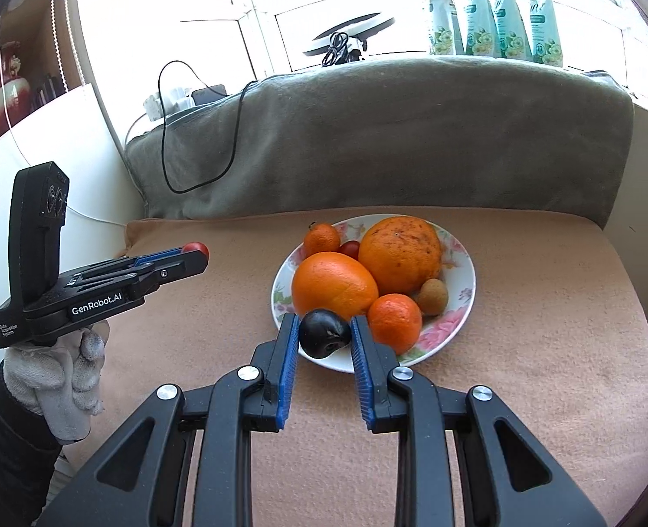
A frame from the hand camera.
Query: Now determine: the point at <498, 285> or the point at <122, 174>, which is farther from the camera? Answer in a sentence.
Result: I think the point at <122, 174>.
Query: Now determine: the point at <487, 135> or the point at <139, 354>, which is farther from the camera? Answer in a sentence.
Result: I think the point at <139, 354>.
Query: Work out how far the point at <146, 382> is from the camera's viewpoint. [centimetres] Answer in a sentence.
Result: That's 21.9 cm.
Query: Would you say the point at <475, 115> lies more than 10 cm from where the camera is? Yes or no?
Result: Yes
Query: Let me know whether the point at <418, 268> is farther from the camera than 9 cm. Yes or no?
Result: Yes
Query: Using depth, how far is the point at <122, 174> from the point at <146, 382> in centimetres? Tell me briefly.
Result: About 45.7 cm, straight-line.
